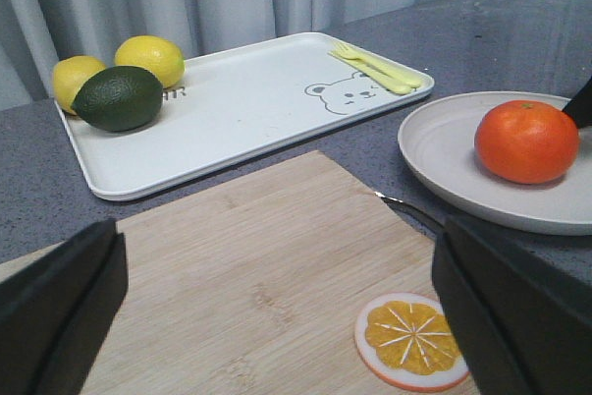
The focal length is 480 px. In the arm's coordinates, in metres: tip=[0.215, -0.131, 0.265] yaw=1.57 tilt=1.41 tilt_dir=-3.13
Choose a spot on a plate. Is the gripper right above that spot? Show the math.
Plate: at (436, 135)
Going straight down, the gripper lands: below the picture
Gap right in the picture: about 0.145 m
Gap up in the picture: about 0.307 m
Picture right, in the arm's axes = (cos(yaw), sin(yaw)) = (cos(1.57), sin(1.57)) = (0.001, 1.000)
Picture up, in the arm's axes = (-sin(yaw), cos(yaw)) = (-1.000, 0.001)
Move = gap right * picture right + gap up * picture up = 0.145 * (0.001, 1.000) + 0.307 * (-1.000, 0.001) = (-0.307, 0.145) m
Goal = tip + move = (0.215, -0.131) + (-0.307, 0.145) = (-0.092, 0.014) m
Distance to move = sqrt((-0.307)^2 + 0.145^2) = 0.340 m
Lined up (within 0.02 m)? 0.340 >= 0.02, so no
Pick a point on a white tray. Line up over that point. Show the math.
White tray: at (248, 100)
Going straight down, the gripper lands: below the picture
Gap right in the picture: about -0.035 m
Gap up in the picture: about 0.413 m
Picture right, in the arm's axes = (cos(yaw), sin(yaw)) = (cos(1.57), sin(1.57)) = (0.001, 1.000)
Picture up, in the arm's axes = (-sin(yaw), cos(yaw)) = (-1.000, 0.001)
Move = gap right * picture right + gap up * picture up = -0.035 * (0.001, 1.000) + 0.413 * (-1.000, 0.001) = (-0.413, -0.035) m
Goal = tip + move = (0.215, -0.131) + (-0.413, -0.035) = (-0.198, -0.166) m
Distance to move = sqrt((-0.413)^2 + (-0.035)^2) = 0.414 m
Lined up before the move (within 0.02 m)? 0.414 >= 0.02, so no
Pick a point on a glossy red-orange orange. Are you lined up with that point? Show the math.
Glossy red-orange orange: at (525, 139)
Going straight down, the gripper lands: below the picture
Gap right in the picture: about 0.183 m
Gap up in the picture: about 0.230 m
Picture right, in the arm's axes = (cos(yaw), sin(yaw)) = (cos(1.57), sin(1.57)) = (0.001, 1.000)
Picture up, in the arm's axes = (-sin(yaw), cos(yaw)) = (-1.000, 0.001)
Move = gap right * picture right + gap up * picture up = 0.183 * (0.001, 1.000) + 0.230 * (-1.000, 0.001) = (-0.230, 0.183) m
Goal = tip + move = (0.215, -0.131) + (-0.230, 0.183) = (-0.015, 0.052) m
Distance to move = sqrt((-0.230)^2 + 0.183^2) = 0.294 m
Lined up (within 0.02 m)? 0.294 >= 0.02, so no
